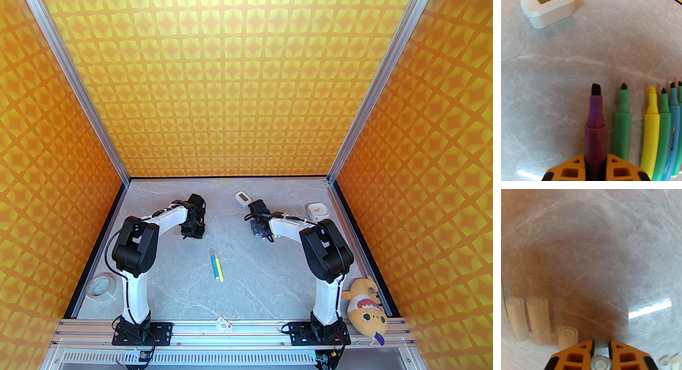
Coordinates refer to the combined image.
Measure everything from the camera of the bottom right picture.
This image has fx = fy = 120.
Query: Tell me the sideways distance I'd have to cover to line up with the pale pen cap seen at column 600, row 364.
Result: 0.2 inches right
